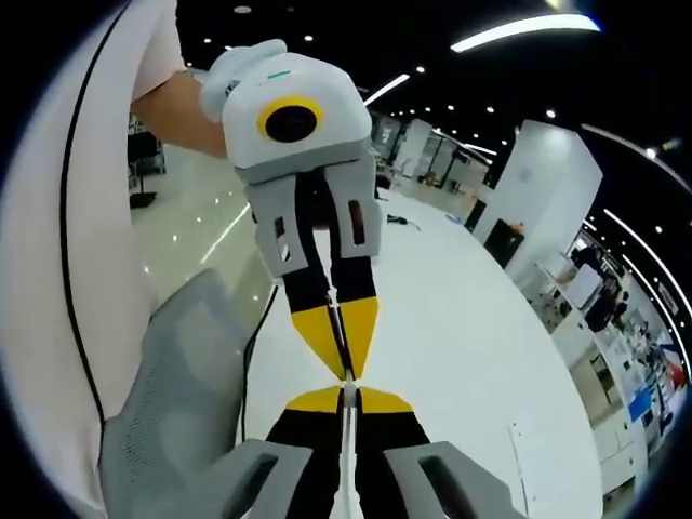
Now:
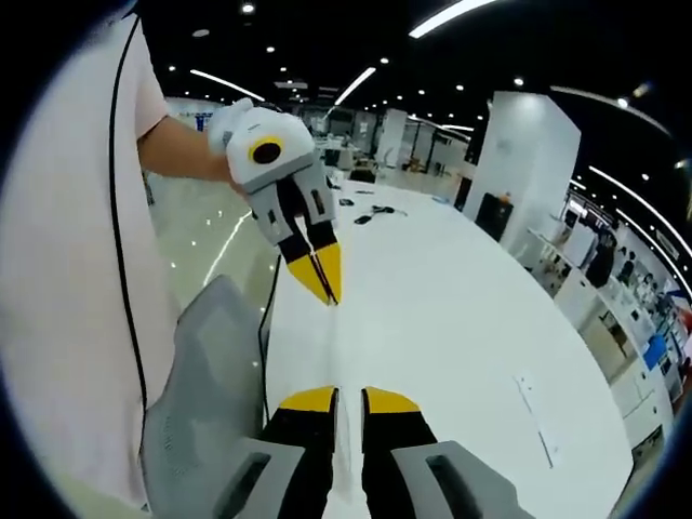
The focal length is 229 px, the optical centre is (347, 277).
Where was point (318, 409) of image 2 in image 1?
on the gripper
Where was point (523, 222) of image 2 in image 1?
[532, 254]
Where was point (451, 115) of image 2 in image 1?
[476, 135]
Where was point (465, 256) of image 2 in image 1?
[473, 283]
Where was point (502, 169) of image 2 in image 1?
[519, 198]
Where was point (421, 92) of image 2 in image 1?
[450, 107]
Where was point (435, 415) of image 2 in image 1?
hidden
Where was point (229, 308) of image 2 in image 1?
[214, 308]
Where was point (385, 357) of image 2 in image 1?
[379, 386]
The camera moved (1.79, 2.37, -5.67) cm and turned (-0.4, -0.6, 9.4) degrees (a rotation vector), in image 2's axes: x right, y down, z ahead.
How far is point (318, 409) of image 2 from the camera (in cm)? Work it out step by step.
In image 1: it moves with the camera, so can't triangulate
Estimated depth ≈ 7.9 cm
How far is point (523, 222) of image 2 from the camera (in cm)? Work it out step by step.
In image 1: (532, 254)
Lens distortion: too large to triangulate
Estimated depth ≈ 206.3 cm
